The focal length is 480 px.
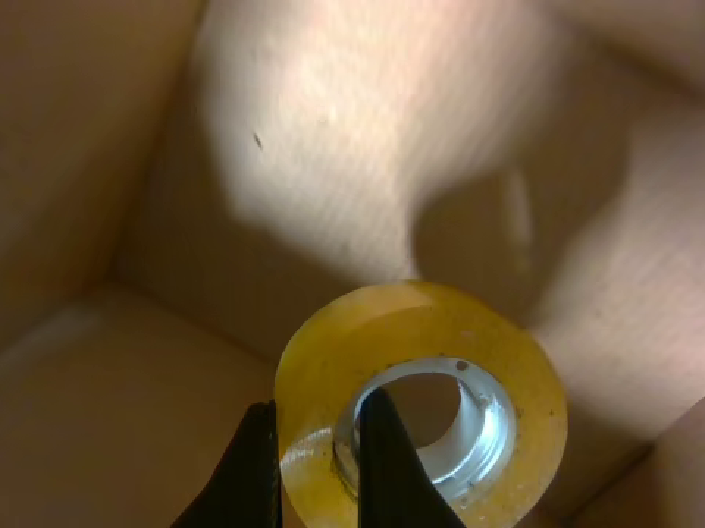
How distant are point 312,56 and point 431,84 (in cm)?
3.2

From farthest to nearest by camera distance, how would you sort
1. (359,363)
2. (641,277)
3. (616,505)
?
(616,505) → (641,277) → (359,363)

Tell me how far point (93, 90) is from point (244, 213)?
5.8 centimetres

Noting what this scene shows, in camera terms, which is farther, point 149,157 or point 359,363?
point 149,157

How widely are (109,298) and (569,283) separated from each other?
0.464 feet

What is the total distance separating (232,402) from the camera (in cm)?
14.8

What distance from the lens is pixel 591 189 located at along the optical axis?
0.133 meters

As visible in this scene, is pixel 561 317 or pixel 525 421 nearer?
pixel 525 421

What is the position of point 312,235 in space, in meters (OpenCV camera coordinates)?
(-0.013, -0.009, 0.146)

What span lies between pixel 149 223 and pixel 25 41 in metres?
0.082

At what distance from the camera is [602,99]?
0.124m

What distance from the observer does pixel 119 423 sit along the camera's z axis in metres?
0.120

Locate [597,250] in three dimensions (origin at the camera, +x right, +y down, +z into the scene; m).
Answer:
(0.068, -0.004, 0.138)

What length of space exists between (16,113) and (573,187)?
0.130 m

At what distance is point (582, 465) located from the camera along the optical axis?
167mm

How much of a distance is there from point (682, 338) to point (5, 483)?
17.8cm

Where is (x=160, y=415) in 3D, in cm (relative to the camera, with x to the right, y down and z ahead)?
(-5.4, 4.3, 13.0)

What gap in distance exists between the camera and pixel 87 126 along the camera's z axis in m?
0.100

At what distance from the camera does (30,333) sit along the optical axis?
11.8cm

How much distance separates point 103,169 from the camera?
11.6 centimetres

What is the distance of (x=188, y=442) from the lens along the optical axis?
129 mm

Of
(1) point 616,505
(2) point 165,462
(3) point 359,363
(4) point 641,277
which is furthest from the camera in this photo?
(1) point 616,505
